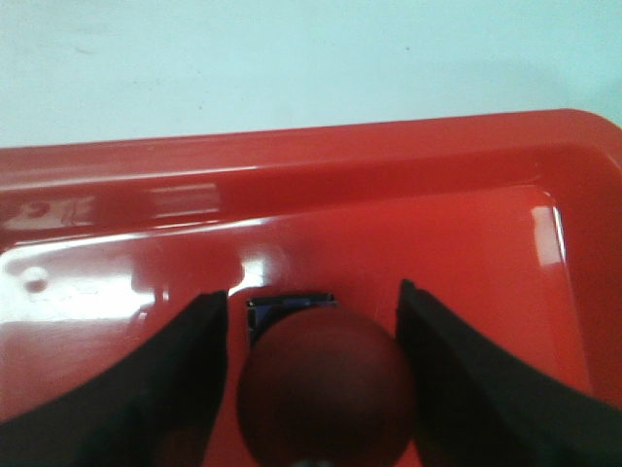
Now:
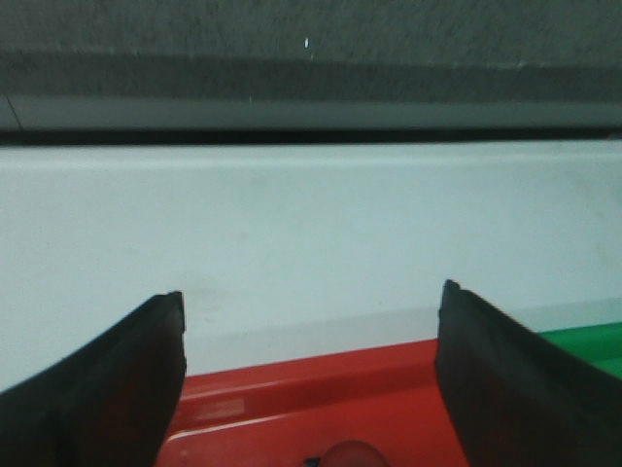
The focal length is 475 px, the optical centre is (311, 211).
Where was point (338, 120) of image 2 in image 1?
out of view
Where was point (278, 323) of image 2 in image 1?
[217, 71]
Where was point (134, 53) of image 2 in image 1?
out of view
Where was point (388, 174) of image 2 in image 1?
out of view
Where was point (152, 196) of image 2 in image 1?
out of view
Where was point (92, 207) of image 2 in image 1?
out of view
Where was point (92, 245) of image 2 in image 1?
out of view
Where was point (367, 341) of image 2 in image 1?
[375, 117]
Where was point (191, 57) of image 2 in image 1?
out of view
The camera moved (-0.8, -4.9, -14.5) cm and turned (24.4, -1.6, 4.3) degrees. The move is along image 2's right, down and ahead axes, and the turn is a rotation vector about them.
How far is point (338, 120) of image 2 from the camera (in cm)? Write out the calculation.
In image 1: out of view, so can't triangulate
Depth by eye ≈ 41.4 cm
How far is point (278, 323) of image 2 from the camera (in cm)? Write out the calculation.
In image 1: (217, 71)
Lens distortion: small
Corrected for the turn = (217, 71) rotated by (-24.4, 1.6, -4.3) degrees = (231, 284)
Disparity in x = 231 - 278 = -47 px
Pixels from centre = 231 - 311 = -80 px
Depth = (focal length * move right - pixels from centre * move ahead) / disparity = (475 * (-0.8) - (-80) * (-14.5)) / (-47) = (-380 - 1160) / (-47) = -1540 / (-47) = 32.8 cm
